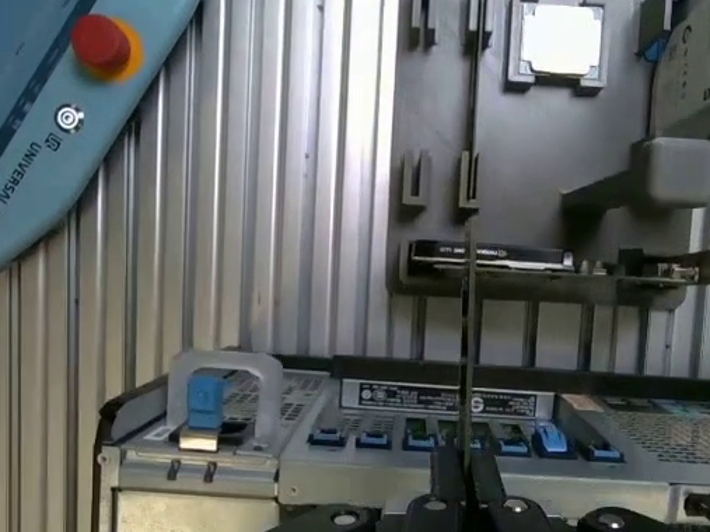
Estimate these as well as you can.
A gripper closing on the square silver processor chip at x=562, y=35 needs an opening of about 51 mm.
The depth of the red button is 312 mm.
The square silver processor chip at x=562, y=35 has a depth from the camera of 351 mm.
